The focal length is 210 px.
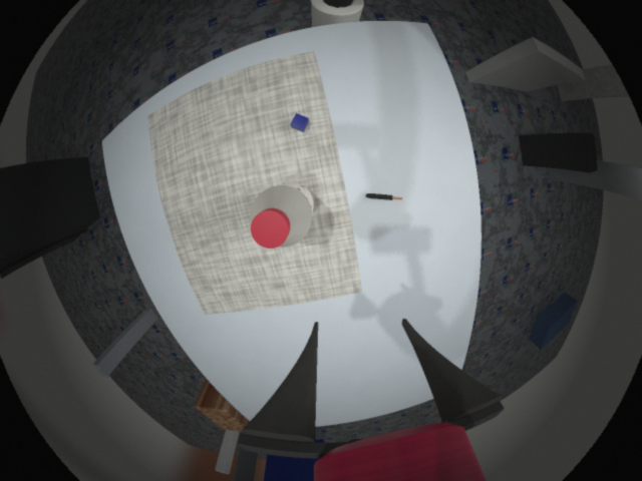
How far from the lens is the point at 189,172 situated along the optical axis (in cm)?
29.3

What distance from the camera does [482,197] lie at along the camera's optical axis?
1.102 m

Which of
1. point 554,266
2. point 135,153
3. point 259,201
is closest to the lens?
point 259,201

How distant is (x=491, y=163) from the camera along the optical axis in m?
1.031

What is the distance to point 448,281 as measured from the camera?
0.361 meters

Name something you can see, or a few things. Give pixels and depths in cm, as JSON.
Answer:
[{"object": "bottle", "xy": [275, 222], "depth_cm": 15.6}, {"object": "cube", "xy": [299, 122], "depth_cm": 26.1}, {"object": "plug", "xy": [381, 196], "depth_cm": 30.5}]

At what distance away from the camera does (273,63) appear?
9.64 inches

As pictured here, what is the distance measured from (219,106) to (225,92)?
0.084ft

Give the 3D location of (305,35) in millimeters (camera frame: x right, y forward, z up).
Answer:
(-25, 229, 333)

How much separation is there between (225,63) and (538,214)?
2232mm

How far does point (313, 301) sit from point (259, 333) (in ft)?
0.457

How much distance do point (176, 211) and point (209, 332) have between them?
0.264m

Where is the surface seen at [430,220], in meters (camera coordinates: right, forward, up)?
(0.186, 0.325, 0.033)

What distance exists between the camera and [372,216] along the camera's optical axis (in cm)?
32.2

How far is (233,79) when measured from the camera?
25.0cm

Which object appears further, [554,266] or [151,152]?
[554,266]

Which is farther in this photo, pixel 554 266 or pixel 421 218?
pixel 554 266

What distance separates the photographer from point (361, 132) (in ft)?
0.930
